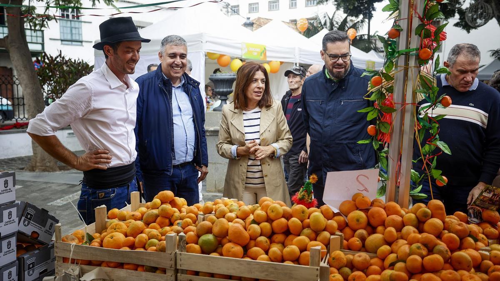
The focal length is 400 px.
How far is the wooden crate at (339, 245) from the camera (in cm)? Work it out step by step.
Edges: (328, 251), (375, 253)
True size ≈ 21.4 cm
Size in the image = √((375 − 328)² + (253 − 251)²) = 47 px
Depth = focal length × true size ÷ size in the image = 400 × 21.4 ÷ 47 = 182.1 cm
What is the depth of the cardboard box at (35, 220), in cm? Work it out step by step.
Edges: (30, 203), (30, 242)
True size ≈ 23.7 cm
Size in the image = 242 − 203 = 39 px
Depth = focal length × true size ÷ size in the image = 400 × 23.7 ÷ 39 = 243.1 cm
